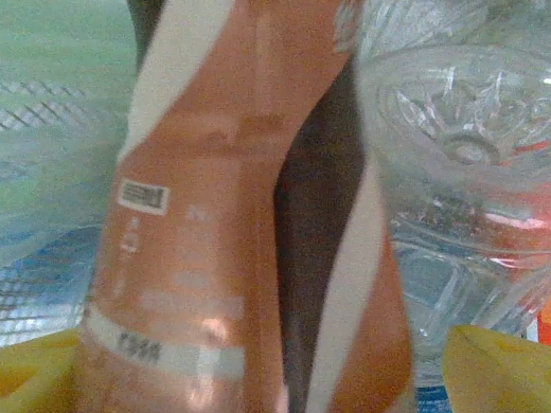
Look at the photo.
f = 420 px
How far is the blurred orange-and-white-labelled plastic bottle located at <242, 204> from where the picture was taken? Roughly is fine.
6 cm
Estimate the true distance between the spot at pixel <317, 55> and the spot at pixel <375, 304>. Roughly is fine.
4 cm
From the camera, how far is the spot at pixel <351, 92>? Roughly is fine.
6 cm
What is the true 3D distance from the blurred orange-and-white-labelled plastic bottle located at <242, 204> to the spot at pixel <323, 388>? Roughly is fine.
3 cm
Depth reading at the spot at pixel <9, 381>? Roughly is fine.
7 cm
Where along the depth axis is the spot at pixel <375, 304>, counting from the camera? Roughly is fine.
6 cm
